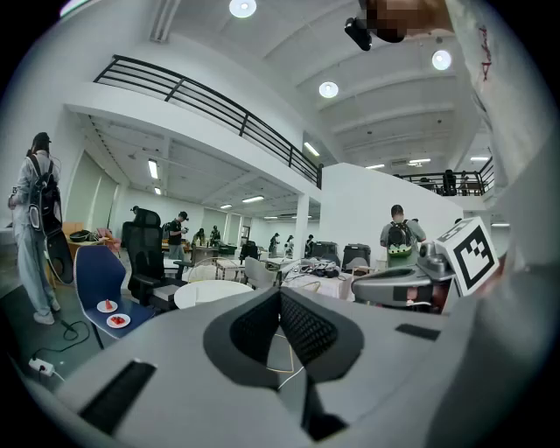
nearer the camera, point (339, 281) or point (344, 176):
point (339, 281)
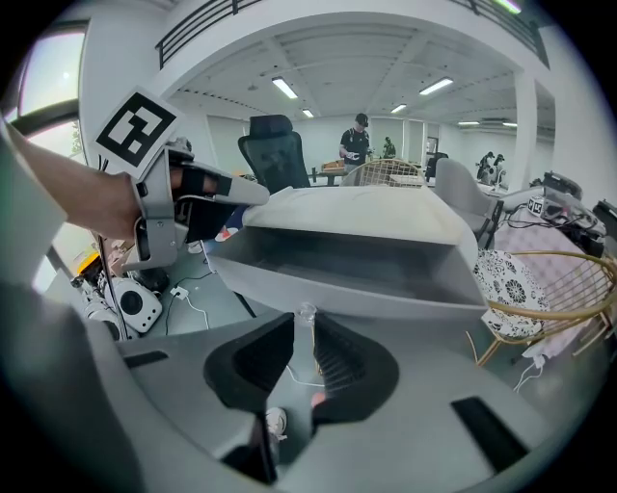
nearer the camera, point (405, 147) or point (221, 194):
point (221, 194)
